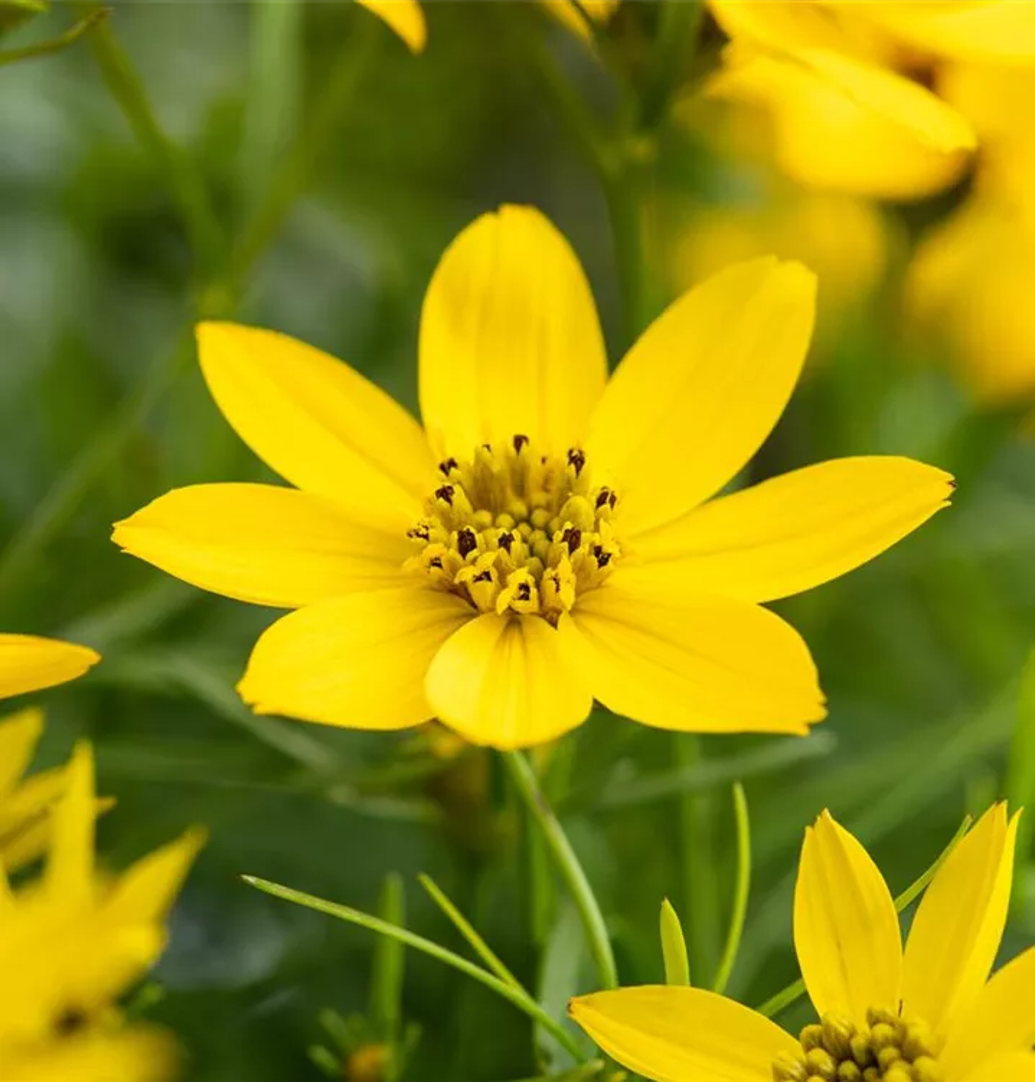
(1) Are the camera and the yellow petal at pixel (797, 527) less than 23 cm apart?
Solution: Yes
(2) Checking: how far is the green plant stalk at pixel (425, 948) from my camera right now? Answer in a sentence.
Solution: The distance between the lens and the green plant stalk at pixel (425, 948) is 12 cm.
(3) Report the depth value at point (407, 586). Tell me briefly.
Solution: The range from the camera to point (407, 586) is 14 cm.
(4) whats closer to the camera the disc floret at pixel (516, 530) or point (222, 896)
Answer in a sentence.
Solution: In the comparison between the disc floret at pixel (516, 530) and point (222, 896), the closer to the camera is the disc floret at pixel (516, 530).
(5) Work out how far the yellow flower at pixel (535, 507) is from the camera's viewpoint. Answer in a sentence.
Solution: The yellow flower at pixel (535, 507) has a depth from the camera of 14 cm.
